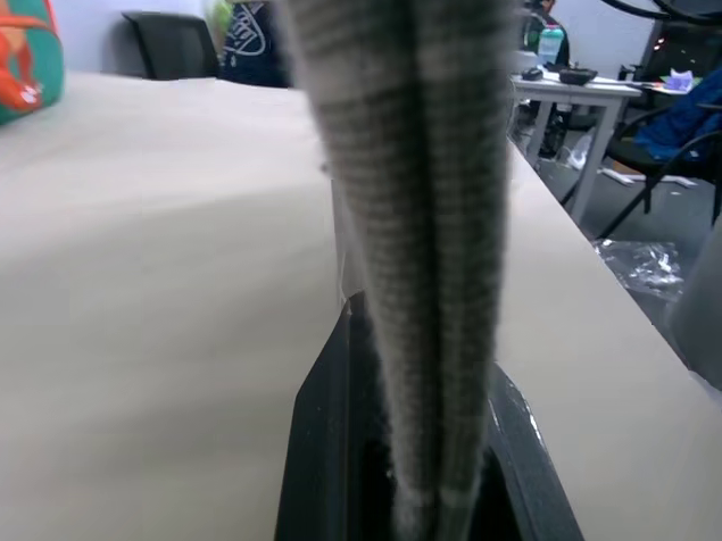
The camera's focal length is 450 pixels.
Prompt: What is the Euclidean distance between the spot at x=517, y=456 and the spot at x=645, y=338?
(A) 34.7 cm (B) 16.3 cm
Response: B

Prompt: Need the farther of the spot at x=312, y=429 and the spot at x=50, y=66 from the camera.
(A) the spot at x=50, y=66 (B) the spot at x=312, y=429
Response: A

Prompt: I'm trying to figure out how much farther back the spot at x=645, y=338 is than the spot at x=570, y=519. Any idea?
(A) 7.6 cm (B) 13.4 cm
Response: B

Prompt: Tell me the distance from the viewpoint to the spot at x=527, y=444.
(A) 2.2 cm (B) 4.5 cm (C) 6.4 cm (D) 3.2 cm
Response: C

